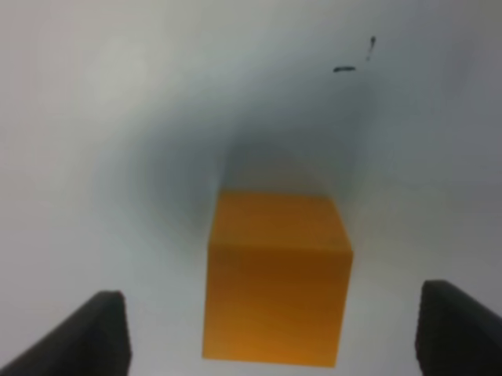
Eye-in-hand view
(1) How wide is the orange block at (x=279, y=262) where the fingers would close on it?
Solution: approx. 3.9 centimeters
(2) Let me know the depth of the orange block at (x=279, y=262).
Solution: approx. 12.9 centimeters
